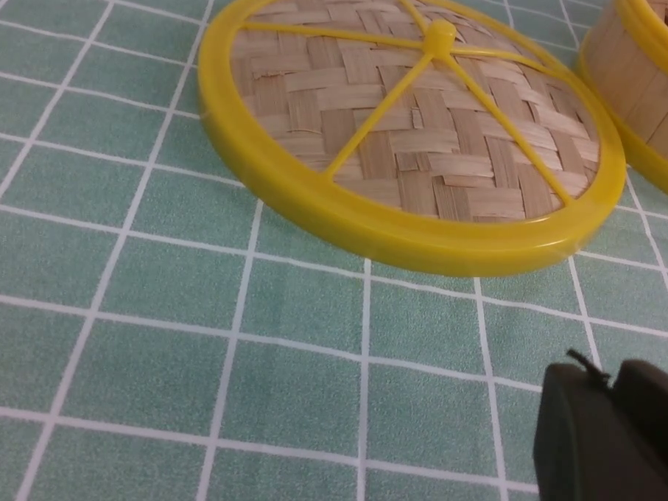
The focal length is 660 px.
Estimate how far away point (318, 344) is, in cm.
23.5
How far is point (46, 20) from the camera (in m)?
0.32
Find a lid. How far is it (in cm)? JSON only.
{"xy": [411, 126], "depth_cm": 28.8}
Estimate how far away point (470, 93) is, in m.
0.31
